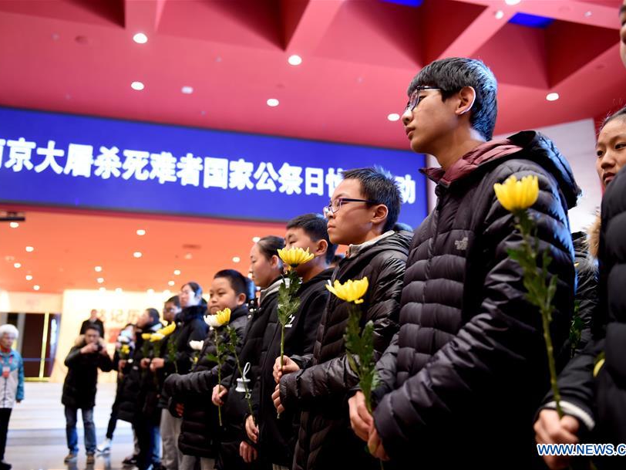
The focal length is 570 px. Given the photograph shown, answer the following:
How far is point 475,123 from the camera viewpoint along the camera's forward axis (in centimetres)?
166

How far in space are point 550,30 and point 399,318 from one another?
5084mm

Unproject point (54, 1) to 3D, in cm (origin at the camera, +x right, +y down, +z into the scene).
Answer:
(-210, -189, 465)

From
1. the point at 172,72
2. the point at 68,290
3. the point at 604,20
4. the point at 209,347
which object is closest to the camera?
the point at 209,347

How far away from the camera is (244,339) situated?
3.17 meters

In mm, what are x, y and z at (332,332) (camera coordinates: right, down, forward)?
(70, 348, 2049)

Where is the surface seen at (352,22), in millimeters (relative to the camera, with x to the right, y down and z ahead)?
(364, -1948, 5255)

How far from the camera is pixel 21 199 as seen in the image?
18.4ft

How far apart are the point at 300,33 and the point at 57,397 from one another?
39.5 ft

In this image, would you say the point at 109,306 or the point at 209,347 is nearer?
the point at 209,347

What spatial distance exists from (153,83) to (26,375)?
18.3m

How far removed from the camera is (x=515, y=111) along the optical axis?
20.1ft

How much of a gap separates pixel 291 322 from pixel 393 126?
4359 mm

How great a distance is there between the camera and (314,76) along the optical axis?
18.2ft

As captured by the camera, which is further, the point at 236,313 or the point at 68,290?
the point at 68,290

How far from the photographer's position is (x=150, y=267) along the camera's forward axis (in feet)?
42.3

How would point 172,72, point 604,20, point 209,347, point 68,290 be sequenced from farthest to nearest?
point 68,290 → point 172,72 → point 604,20 → point 209,347

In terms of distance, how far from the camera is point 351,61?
5208 millimetres

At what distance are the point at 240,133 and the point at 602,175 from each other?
16.4 feet

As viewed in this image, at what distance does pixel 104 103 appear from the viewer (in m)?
6.01

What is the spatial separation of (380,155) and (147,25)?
3.06 metres

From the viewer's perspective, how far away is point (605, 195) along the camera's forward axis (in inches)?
45.3

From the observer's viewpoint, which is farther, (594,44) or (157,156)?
(157,156)
